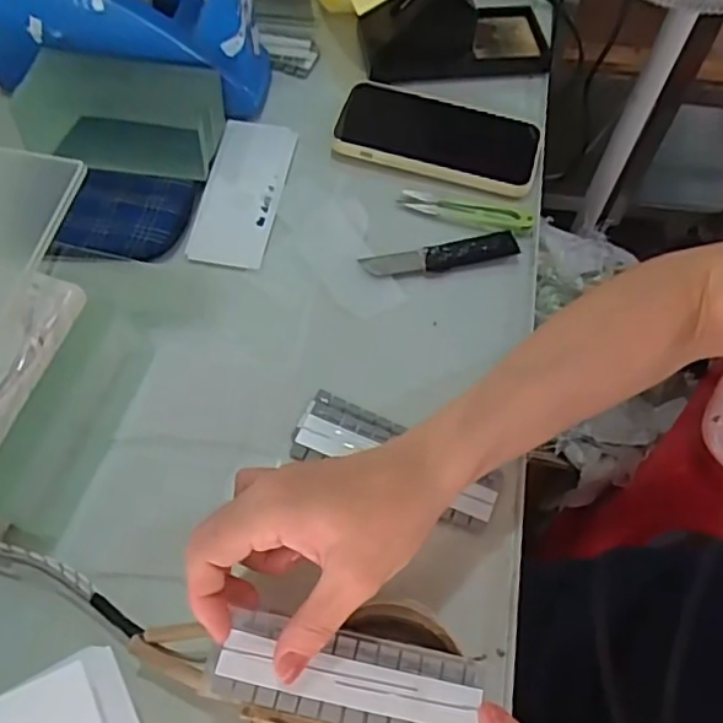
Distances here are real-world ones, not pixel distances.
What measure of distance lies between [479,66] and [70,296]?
418mm

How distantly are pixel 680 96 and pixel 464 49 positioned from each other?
0.86 meters

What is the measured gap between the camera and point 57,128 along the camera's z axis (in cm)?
51.7

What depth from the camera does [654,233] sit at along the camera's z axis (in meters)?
1.60

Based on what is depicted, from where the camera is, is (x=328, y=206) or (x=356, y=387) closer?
(x=356, y=387)

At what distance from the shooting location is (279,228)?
530 millimetres

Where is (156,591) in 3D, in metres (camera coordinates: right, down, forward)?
(-0.113, 0.127, 0.375)

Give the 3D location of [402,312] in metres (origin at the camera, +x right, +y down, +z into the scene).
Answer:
(0.028, -0.033, 0.493)

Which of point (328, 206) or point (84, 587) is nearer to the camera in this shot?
point (84, 587)

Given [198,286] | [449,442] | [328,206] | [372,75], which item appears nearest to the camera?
[449,442]

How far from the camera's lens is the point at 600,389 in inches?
14.90

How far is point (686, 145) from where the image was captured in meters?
1.56

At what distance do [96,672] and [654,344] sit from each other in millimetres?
323

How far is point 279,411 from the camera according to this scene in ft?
1.45

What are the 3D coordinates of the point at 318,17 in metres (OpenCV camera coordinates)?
(-0.039, -0.309, 0.667)

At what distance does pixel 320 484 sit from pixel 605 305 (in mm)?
186

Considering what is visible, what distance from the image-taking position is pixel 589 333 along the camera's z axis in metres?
0.37

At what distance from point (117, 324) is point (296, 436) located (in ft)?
0.44

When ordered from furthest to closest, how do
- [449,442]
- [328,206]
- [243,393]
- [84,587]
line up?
1. [328,206]
2. [243,393]
3. [84,587]
4. [449,442]

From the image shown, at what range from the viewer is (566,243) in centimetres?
109.9

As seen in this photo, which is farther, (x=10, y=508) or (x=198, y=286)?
(x=198, y=286)

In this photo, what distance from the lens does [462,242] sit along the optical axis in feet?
1.72

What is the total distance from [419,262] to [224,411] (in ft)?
0.60
